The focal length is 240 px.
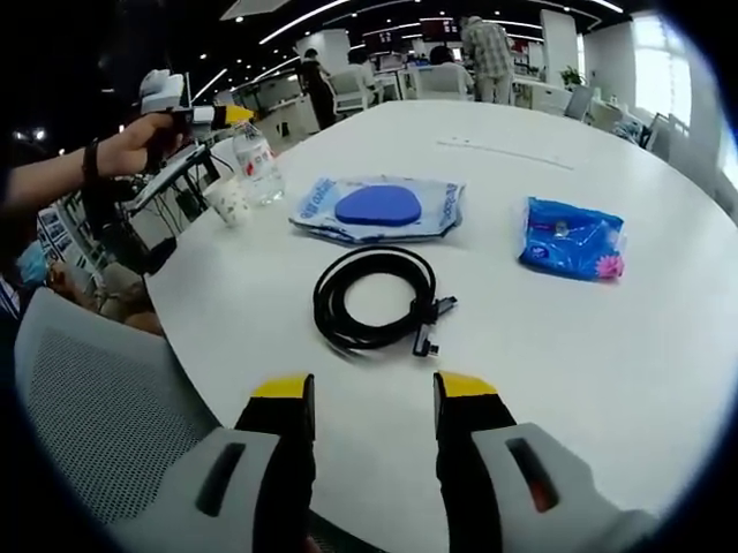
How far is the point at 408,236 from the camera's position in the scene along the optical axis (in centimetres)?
24.5

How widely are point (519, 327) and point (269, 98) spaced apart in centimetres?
600.4

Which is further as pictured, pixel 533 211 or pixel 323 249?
pixel 323 249

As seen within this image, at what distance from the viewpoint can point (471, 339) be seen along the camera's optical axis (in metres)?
0.17

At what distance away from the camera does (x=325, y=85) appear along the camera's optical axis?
2438 mm

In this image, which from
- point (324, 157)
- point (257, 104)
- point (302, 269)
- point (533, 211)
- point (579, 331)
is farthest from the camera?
point (257, 104)

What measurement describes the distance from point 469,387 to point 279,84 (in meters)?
6.03

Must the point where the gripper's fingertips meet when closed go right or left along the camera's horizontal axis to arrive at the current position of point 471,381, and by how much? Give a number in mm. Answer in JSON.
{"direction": "right", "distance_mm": 30}

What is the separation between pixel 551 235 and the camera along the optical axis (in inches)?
7.57

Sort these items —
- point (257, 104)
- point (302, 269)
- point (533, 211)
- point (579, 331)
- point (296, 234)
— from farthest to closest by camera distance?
point (257, 104) → point (296, 234) → point (302, 269) → point (533, 211) → point (579, 331)

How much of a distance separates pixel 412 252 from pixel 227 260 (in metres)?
0.25

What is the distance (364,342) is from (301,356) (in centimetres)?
5.7

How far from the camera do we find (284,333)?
0.670 ft

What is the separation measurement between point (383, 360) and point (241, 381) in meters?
0.13

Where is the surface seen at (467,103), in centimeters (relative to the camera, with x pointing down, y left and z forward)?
(-66.2, -37.0, 73.4)

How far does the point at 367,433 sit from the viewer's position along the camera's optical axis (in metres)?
0.14

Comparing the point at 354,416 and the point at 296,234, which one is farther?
the point at 296,234

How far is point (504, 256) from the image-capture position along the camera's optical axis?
0.697 ft

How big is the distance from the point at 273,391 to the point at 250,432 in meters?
0.03

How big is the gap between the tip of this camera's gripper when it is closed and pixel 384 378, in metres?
0.04

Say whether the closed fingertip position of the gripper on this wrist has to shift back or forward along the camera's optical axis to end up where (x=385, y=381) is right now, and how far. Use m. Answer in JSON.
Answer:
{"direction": "forward", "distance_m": 0.032}

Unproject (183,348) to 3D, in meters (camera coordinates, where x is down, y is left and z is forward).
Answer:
(0.088, 0.219, 0.211)

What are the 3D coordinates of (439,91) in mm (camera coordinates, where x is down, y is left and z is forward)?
(-1813, -671, 1887)

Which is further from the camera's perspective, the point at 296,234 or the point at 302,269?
the point at 296,234

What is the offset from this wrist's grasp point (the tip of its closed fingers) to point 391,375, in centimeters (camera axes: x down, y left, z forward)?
(1.7, -0.2, 3.4)

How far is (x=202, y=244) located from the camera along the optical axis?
0.36m

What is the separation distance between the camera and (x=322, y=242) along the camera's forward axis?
0.921 ft
